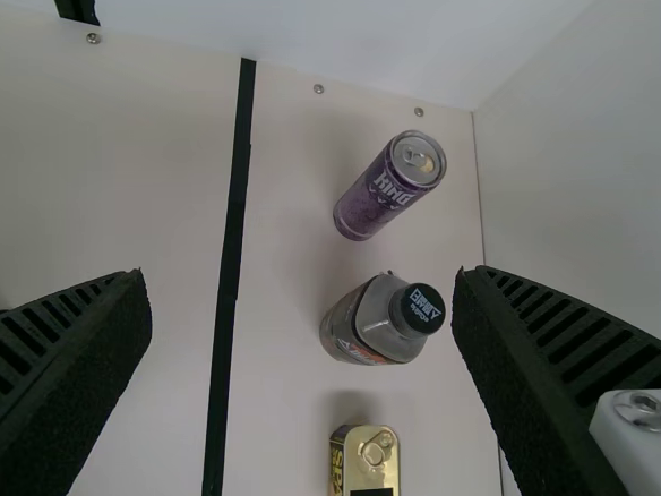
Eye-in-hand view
### Of the spot at 42,234 and the spot at 625,362, which one is farther from the camera?
Looks like the spot at 42,234.

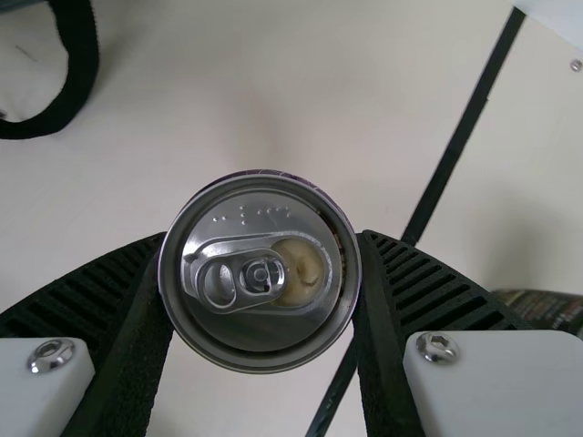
### Of the spot at 67,329 and the spot at 501,150, which one is farther from the camera?
Looks like the spot at 501,150.

